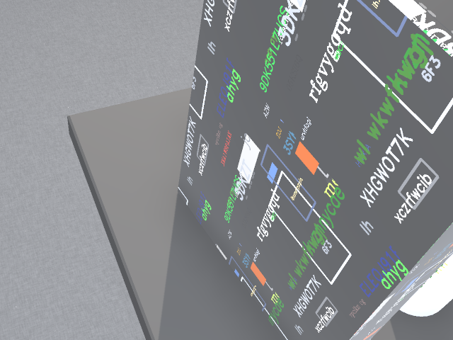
Depth comparison between the spot at pixel column 292, row 135 and the spot at pixel column 49, row 328: which is farther?

the spot at pixel column 49, row 328

How long would a straight line from the spot at pixel column 84, row 236 to the spot at pixel column 355, row 57 be?

about 1041 millimeters

I wonder if the spot at pixel column 112, row 10 is further away from the camera than the spot at pixel column 355, row 57.

yes

Ranking the spot at pixel column 207, row 238 and the spot at pixel column 84, row 236 by distance from the camera, which comes out farther?

the spot at pixel column 84, row 236

Give an estimate of the distance between the spot at pixel column 49, row 328 and the spot at pixel column 292, row 135.

about 914 millimeters

